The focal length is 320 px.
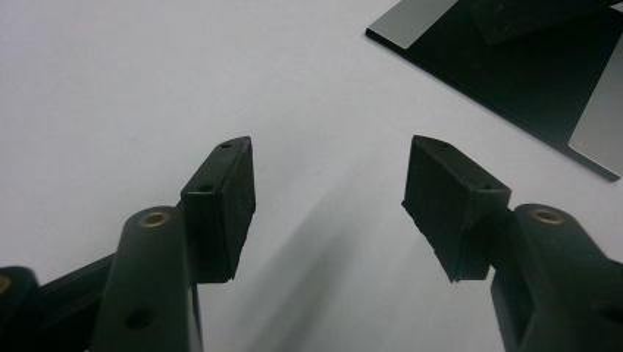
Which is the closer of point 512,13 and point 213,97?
point 213,97

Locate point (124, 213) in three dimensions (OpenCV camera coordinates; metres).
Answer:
(-0.079, 0.016, 0.133)

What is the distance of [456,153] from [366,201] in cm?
5.8

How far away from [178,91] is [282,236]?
0.098m

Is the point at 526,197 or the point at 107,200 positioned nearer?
the point at 107,200

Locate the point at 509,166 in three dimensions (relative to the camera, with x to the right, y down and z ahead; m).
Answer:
(0.102, -0.005, 0.164)

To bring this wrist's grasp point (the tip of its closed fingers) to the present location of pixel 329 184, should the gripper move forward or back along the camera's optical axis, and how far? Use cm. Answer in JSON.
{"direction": "forward", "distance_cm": 4.2}

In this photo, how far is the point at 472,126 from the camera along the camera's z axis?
0.575 feet

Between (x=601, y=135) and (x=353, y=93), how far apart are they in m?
0.142

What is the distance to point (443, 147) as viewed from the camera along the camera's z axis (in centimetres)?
9.8

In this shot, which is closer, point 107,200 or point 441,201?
point 441,201

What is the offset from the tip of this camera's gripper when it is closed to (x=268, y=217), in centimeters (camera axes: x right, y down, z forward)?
(-2.4, 2.3, 3.1)

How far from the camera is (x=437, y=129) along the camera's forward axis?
17.2 centimetres

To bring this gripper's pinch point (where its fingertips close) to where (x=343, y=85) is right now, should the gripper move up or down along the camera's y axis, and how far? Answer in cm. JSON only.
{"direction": "up", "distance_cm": 4.7}

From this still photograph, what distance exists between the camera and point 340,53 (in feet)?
0.638

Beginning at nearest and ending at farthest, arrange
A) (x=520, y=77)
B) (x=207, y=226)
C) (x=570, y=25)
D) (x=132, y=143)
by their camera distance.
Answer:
(x=207, y=226)
(x=132, y=143)
(x=520, y=77)
(x=570, y=25)

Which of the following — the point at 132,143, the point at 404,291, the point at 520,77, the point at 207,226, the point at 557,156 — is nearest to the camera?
the point at 207,226

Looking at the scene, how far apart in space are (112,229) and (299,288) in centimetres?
8.0

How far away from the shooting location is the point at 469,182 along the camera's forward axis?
7.9 cm

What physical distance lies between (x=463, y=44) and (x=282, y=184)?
15.2 cm

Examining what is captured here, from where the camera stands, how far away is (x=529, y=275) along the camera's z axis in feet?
0.206

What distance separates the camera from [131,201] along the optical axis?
0.447ft

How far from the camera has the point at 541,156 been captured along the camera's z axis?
0.558ft

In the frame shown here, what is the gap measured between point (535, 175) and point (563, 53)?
0.102 meters

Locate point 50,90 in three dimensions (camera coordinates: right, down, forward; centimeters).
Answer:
(-13.3, -4.4, 16.2)

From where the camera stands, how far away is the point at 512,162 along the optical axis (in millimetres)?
166

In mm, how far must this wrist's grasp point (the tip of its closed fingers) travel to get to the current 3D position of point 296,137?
56
